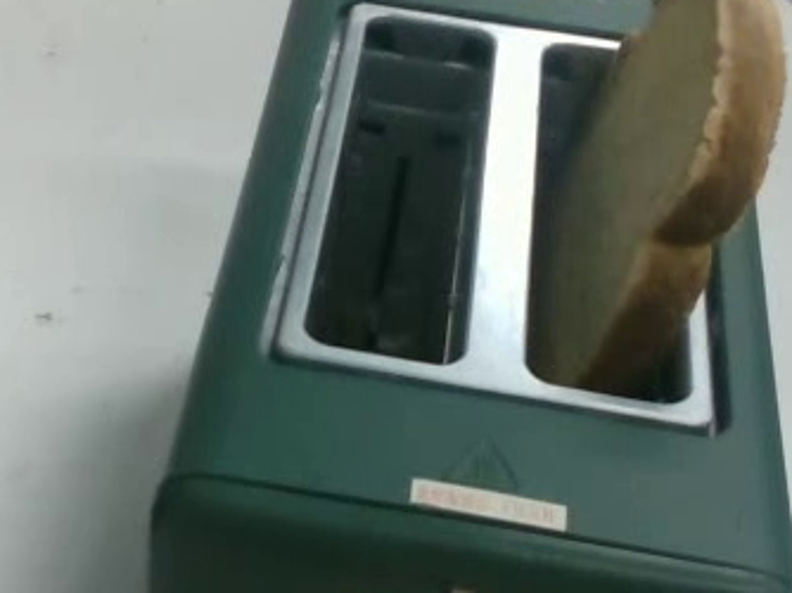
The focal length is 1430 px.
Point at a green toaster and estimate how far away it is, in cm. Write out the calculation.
Pixel: (375, 458)
Edge pixels: (189, 396), (778, 437)
Span in pixels = sqrt((778 - 189)^2 + (437 - 396)^2) = 590 px
True span: about 12.2 cm
Distance = focal length * true span / span in pixels = 1430 * 12.2 / 590 = 29.6 cm
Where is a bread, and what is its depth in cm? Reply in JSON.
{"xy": [672, 157], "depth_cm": 31.1}
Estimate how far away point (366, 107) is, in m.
0.41
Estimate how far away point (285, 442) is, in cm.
28.2
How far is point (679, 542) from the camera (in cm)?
27.6
